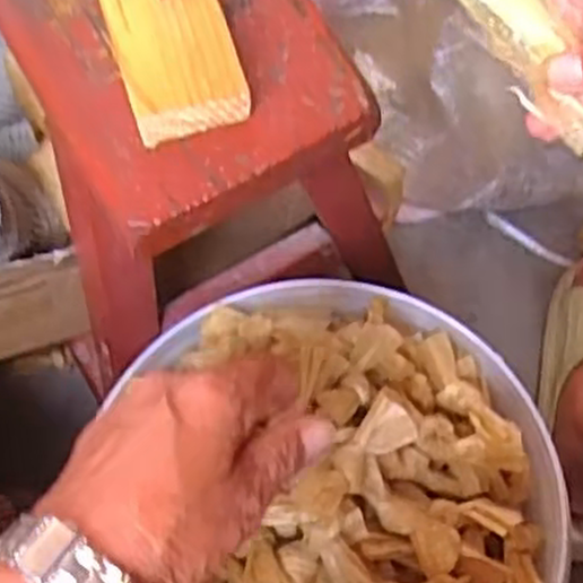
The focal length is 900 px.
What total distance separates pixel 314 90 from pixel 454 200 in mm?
446

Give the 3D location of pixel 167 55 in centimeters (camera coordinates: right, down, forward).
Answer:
(-4.8, -9.1, 35.4)

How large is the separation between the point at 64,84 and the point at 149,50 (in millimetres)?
41

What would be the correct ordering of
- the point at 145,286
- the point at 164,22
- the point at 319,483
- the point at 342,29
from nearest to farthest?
the point at 164,22 → the point at 319,483 → the point at 145,286 → the point at 342,29

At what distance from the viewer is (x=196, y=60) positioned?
35.3 cm

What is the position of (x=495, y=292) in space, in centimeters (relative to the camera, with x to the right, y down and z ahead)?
(17.7, 0.1, 78.5)

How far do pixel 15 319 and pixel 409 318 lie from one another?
24.3 centimetres

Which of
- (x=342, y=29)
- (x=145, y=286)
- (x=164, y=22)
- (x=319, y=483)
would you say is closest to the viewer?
(x=164, y=22)

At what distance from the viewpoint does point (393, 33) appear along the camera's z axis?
72.4 cm

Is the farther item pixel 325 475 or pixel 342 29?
pixel 342 29

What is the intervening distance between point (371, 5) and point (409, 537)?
0.435 metres

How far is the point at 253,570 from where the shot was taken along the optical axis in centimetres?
40.9

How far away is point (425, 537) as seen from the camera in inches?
16.93

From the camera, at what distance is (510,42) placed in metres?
0.394

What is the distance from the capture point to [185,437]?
0.300 m

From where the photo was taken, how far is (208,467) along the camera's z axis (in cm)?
29.8

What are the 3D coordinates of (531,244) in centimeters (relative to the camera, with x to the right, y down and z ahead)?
(21.0, -4.1, 79.3)

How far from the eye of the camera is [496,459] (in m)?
0.469

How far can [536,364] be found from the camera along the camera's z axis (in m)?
0.767

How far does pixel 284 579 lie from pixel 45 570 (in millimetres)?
169

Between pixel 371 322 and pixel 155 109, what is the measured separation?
0.674 ft

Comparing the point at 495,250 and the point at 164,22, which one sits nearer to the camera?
the point at 164,22

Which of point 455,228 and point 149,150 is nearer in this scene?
point 149,150
